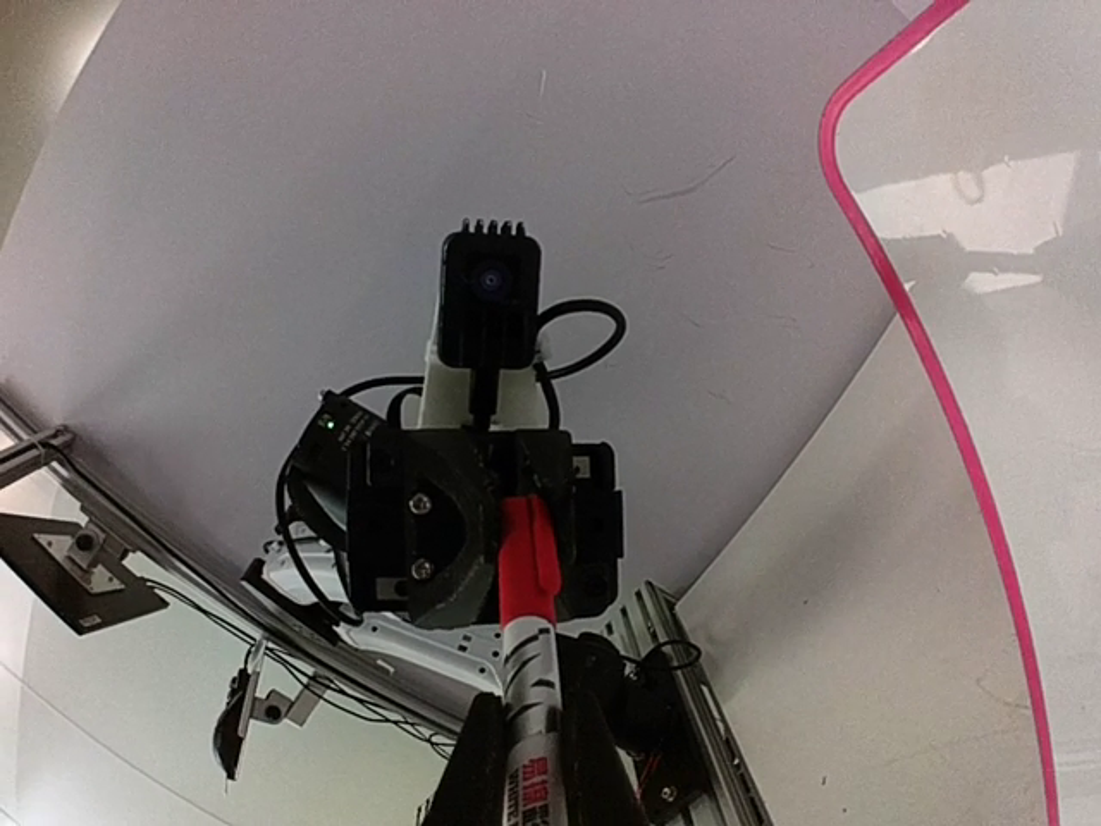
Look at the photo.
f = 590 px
The white barrel near <537, 740> and the red cap near <527, 558>: which is further from the camera? The red cap lies farther out.
Judging by the image, how wide do you think the red cap near <527, 558> is? The red cap near <527, 558>: about 13 millimeters.
